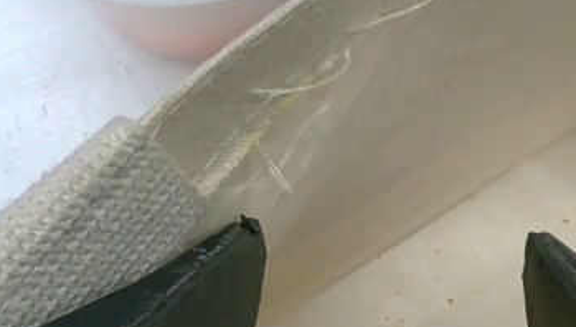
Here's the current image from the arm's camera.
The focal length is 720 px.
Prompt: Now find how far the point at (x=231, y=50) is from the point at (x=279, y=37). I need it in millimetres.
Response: 9 millimeters

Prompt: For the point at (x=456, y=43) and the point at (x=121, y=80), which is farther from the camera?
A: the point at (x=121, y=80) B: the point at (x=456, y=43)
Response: A

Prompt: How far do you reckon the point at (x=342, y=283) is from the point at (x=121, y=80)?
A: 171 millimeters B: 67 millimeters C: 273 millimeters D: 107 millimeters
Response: A

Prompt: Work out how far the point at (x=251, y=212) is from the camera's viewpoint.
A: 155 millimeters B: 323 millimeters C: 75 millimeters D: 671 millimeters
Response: A

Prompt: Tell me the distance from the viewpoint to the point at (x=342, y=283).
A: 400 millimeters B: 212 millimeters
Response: A

